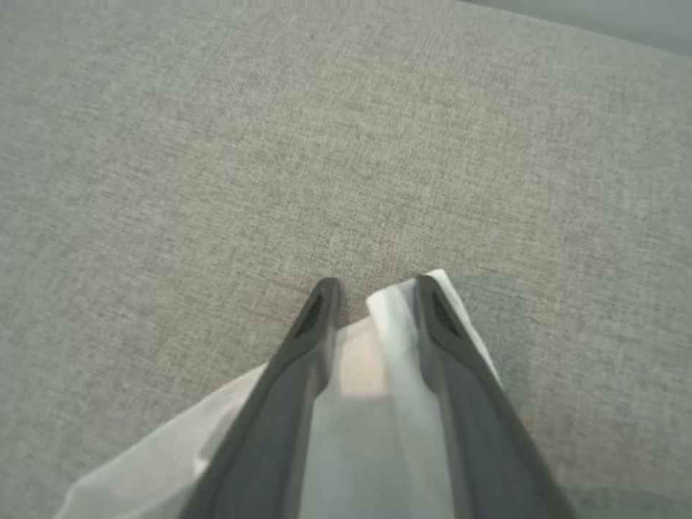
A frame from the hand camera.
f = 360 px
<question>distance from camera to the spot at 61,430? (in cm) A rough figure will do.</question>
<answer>The depth is 10 centimeters.</answer>
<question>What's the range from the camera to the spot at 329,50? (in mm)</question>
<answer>Roughly 128 millimeters from the viewpoint.</answer>
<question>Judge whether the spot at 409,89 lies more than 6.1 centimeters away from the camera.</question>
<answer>Yes</answer>
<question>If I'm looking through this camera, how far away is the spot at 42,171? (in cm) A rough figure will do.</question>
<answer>Somewhere near 12 centimeters.</answer>
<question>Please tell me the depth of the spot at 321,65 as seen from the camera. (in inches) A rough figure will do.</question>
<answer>The depth is 5 inches.</answer>
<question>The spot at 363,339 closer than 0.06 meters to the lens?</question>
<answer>No</answer>
